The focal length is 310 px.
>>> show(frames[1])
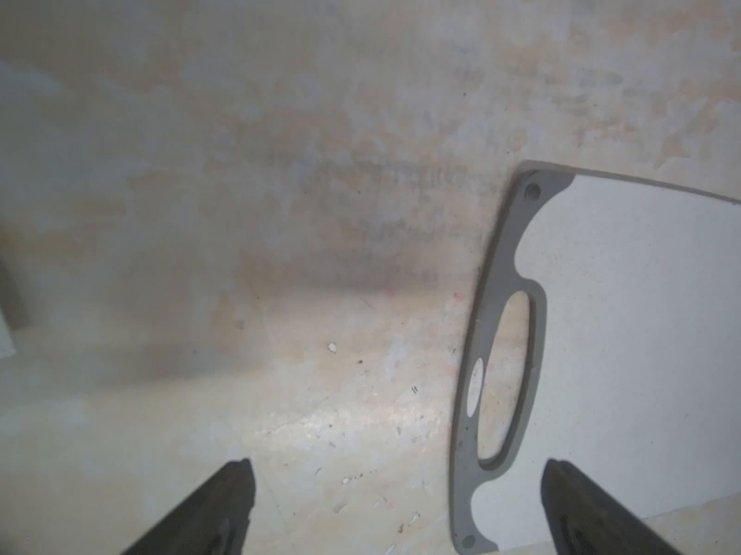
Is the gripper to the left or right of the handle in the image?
Left.
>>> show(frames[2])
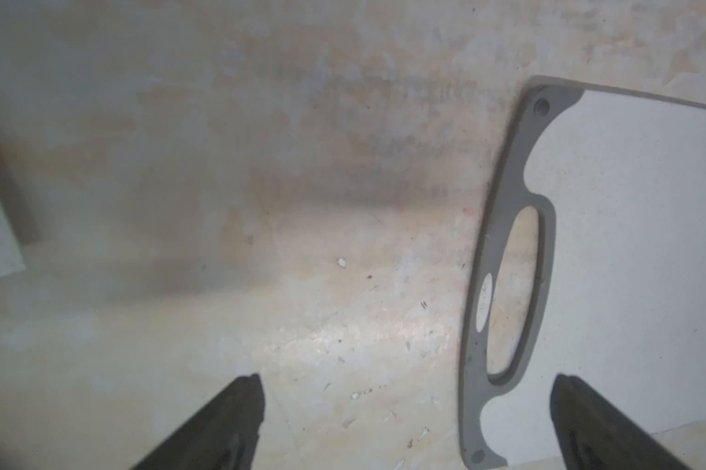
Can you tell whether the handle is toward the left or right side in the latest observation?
Right.
